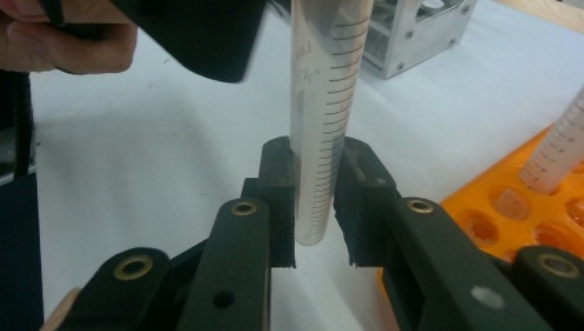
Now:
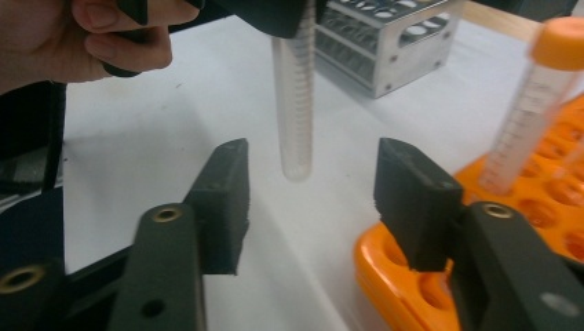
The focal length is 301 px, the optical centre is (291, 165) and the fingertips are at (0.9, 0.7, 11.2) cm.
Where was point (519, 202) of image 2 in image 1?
[569, 200]
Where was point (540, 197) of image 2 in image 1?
out of view
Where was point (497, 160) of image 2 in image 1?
[547, 153]
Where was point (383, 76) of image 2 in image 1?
[397, 54]
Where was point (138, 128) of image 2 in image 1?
[120, 109]
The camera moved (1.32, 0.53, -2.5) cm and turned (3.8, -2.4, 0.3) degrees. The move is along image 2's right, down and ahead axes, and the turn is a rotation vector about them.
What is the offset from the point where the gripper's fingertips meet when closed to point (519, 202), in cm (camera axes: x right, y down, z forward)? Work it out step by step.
Match in image 1: (569, 200)
Lens distortion: small
Corrected for the turn = (569, 200) rotated by (-3.8, 2.4, -0.3) degrees = (597, 221)
Parallax in x = 597 - 519 = 78 px
Pixels from centre = 597 - 291 = 306 px
Depth = (focal length * move right - pixels from centre * move ahead) / parallax = (301 * 1.32 - 306 * (-2.5)) / 78 = (397.32 - (-765)) / 78 = 1162.32 / 78 = 14.9 cm
Right of the camera ~ 11.5 cm
Down from the camera ~ 1.8 cm
Offset = (right, down, depth) - fingertips = (11.5, 1.8, 14.9) - (0.9, 0.7, 11.2) = (10.6, 1.1, 3.7) cm
Would the fingertips close on that exact spot? no
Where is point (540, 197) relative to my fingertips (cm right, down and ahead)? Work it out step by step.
Match in image 1: out of view, so can't triangulate
Depth by eye ~ 15.2 cm
Right of the camera ~ 12.7 cm
Down from the camera ~ 1.7 cm
Offset = (right, down, depth) - fingertips = (12.7, 1.7, 15.2) - (0.9, 0.7, 11.2) = (11.8, 1.0, 4.0) cm
Would the fingertips close on that exact spot? no
